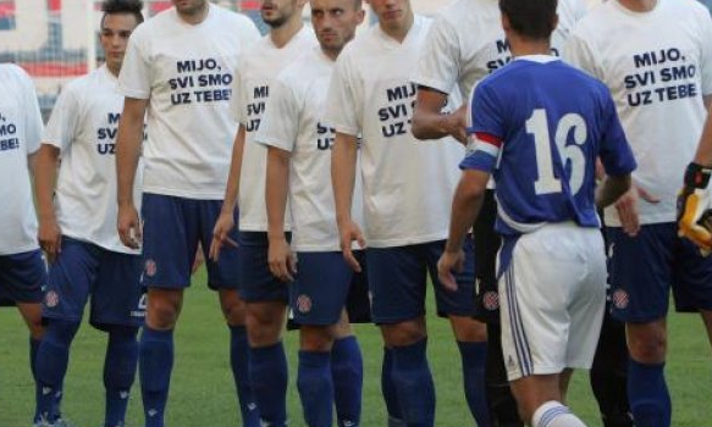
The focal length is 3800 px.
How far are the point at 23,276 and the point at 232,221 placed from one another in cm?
221

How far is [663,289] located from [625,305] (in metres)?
0.16

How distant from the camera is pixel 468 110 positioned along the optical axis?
46.2 feet

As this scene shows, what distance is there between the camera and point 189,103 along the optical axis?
59.4 feet

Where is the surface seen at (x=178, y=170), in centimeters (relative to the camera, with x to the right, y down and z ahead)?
(-84, -21, 1795)

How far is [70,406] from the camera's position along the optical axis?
21068 mm

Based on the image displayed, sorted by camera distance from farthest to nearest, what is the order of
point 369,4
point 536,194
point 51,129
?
point 51,129 → point 369,4 → point 536,194

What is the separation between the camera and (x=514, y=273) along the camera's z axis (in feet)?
42.6

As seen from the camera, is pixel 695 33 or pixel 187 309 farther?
pixel 187 309

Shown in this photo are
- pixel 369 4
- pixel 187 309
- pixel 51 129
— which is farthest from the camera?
pixel 187 309

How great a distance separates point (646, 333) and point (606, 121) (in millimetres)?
1550

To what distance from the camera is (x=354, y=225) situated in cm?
1574

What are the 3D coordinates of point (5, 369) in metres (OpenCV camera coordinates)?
(-2.21, 0.98, 23.97)

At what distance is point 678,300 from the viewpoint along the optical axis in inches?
582

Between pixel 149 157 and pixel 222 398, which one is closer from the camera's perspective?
pixel 149 157

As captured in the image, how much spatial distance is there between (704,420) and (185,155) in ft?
10.0

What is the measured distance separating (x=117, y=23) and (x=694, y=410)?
3.58 metres

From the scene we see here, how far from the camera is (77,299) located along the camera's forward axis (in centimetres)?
1865

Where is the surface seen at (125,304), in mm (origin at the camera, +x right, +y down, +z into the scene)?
(-1150, 454, 18919)

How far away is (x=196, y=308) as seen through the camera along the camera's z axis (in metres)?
30.0

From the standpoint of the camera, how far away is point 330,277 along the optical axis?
16.3 m

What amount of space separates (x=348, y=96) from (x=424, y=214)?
63cm
